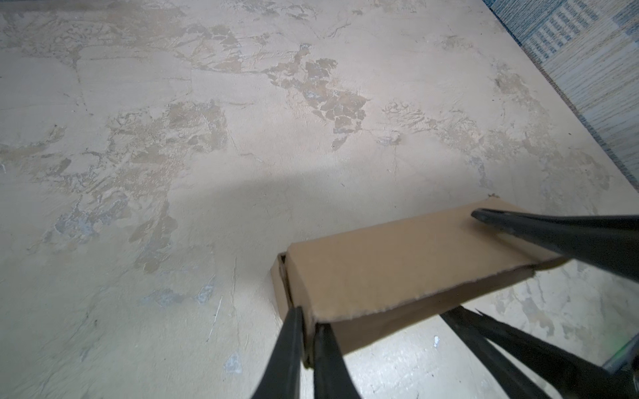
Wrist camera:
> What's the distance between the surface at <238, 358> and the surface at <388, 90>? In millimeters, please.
roughly 423 mm
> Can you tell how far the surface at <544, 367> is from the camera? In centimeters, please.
roughly 12 cm
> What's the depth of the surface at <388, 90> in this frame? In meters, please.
roughly 0.39 m
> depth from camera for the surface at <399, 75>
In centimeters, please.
roughly 41 cm
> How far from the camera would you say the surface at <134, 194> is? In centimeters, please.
roughly 26 cm
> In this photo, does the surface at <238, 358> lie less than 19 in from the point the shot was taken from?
yes
